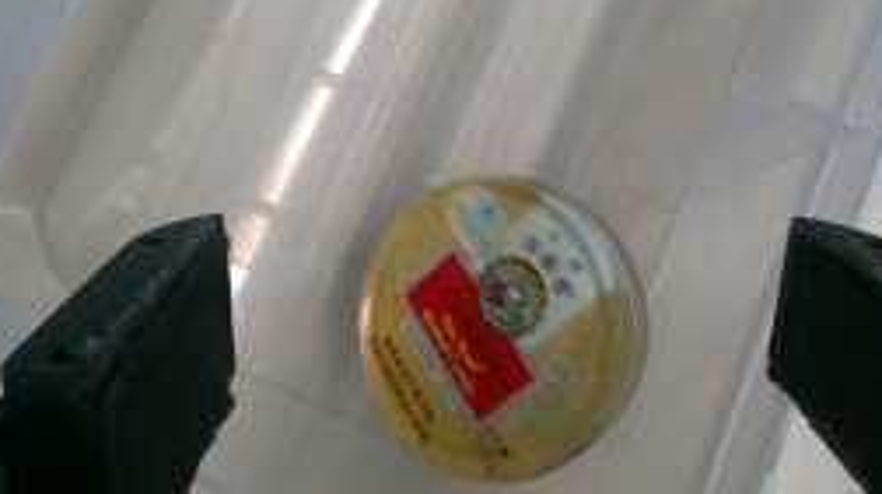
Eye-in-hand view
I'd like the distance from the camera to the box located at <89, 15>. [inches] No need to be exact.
9 inches

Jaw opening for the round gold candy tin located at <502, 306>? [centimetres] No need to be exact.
7 centimetres

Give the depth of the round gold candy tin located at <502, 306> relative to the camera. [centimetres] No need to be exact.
19 centimetres

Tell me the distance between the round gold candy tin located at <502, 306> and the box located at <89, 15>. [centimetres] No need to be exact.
16 centimetres

